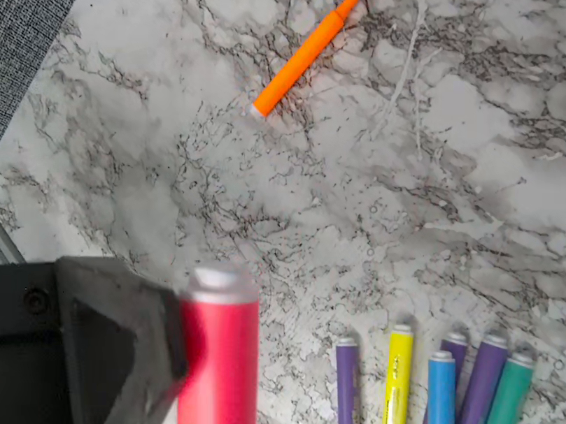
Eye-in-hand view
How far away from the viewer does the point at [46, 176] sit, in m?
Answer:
~0.533 m.
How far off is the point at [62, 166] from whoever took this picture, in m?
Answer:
~0.525 m.
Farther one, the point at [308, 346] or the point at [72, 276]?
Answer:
The point at [308, 346].
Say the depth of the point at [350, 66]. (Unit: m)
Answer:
~0.407 m.
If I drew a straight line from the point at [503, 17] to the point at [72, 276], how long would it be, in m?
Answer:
~0.354 m.
